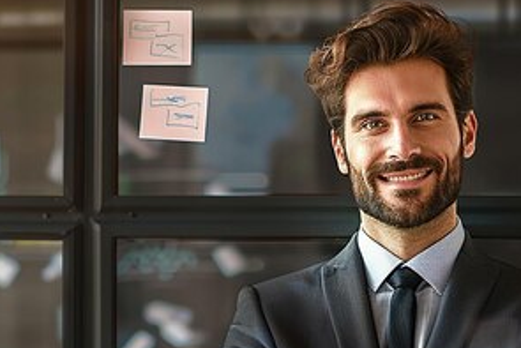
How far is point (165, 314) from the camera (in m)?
6.14
